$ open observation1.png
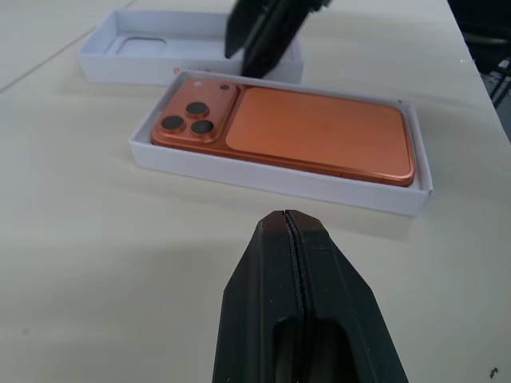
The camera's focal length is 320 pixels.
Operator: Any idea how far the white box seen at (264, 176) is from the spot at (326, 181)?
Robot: My estimate is 3.6 centimeters.
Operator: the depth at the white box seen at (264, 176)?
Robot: It's about 18.5 centimeters away.
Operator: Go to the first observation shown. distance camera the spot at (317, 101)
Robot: Somewhere near 22.1 centimeters.
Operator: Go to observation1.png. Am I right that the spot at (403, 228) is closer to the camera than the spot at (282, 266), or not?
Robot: nope
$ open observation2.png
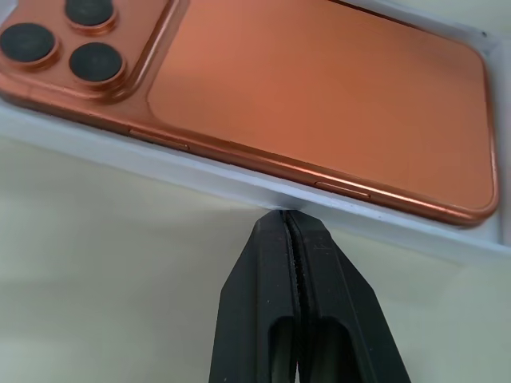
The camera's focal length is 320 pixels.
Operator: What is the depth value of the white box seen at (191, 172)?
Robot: Roughly 8.9 centimeters from the viewpoint.
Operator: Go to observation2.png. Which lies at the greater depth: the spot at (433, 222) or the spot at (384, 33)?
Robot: The spot at (384, 33) is more distant.
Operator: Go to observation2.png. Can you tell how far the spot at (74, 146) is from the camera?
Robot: It's about 9.2 centimeters away.
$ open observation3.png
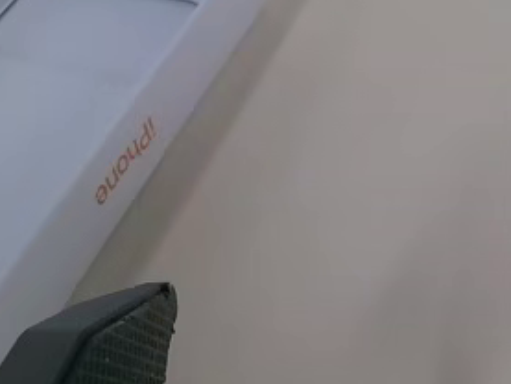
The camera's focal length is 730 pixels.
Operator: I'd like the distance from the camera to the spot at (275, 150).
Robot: I'd estimate 22.4 centimeters.
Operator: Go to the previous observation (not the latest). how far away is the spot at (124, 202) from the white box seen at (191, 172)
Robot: The distance is about 2.5 centimeters.
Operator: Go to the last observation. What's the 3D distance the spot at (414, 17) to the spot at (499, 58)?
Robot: Roughly 3.5 centimeters.
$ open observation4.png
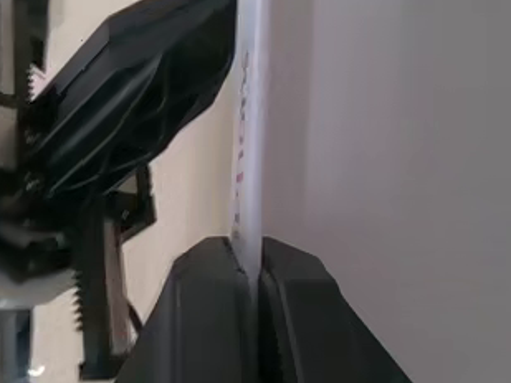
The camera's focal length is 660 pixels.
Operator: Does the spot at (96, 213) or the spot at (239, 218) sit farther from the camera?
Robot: The spot at (96, 213), it's more distant.
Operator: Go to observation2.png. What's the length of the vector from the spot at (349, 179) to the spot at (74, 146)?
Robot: Roughly 8.0 centimeters in a straight line.
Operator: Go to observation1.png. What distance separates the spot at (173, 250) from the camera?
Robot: Estimated at 16.2 centimeters.
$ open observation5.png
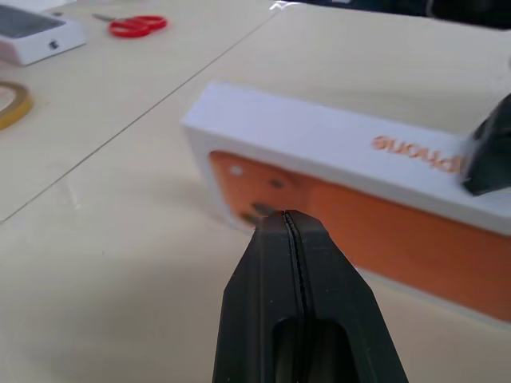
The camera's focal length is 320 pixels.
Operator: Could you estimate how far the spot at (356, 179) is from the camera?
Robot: The spot at (356, 179) sits about 11.3 centimeters away.
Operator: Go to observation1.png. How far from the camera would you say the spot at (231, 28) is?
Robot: I'd estimate 23.2 centimeters.
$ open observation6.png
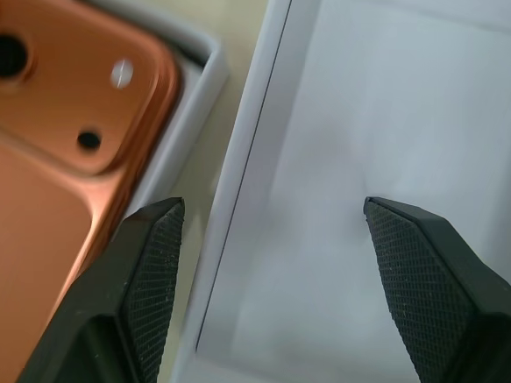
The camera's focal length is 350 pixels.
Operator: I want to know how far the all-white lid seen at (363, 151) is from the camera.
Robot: Looks like 11.1 centimeters.
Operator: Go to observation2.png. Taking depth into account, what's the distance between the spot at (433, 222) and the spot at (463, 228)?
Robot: roughly 1.0 centimeters
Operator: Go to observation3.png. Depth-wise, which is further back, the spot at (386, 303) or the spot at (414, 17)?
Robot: Looks like the spot at (414, 17).
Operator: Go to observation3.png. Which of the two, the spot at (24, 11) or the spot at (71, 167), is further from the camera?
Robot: The spot at (24, 11) is the farther one.
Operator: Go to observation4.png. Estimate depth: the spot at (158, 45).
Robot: That's 12.6 centimeters.
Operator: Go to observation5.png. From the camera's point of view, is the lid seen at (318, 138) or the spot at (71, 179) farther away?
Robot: That would be the spot at (71, 179).
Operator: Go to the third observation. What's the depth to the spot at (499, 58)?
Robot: It's roughly 23.4 centimeters from the lens.
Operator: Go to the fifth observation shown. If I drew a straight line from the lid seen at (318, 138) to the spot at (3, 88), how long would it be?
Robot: My estimate is 38.0 centimeters.
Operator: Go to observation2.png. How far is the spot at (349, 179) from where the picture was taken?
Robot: The camera is 8.8 centimeters from the spot at (349, 179).
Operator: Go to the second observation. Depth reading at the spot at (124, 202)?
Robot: I'd estimate 9.5 centimeters.
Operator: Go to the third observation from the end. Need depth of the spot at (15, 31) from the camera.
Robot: 17.4 centimeters.
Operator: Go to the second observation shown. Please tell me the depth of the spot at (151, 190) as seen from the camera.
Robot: It's roughly 9.7 centimeters from the lens.
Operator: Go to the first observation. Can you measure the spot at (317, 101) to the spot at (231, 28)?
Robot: Roughly 8.5 centimeters in a straight line.
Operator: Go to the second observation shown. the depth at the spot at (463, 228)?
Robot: It's 9.3 centimeters away.
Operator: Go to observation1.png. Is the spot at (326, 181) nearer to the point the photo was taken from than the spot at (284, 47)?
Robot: yep
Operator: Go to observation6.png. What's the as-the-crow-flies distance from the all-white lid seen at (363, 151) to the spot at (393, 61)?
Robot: It's about 3.1 centimeters.
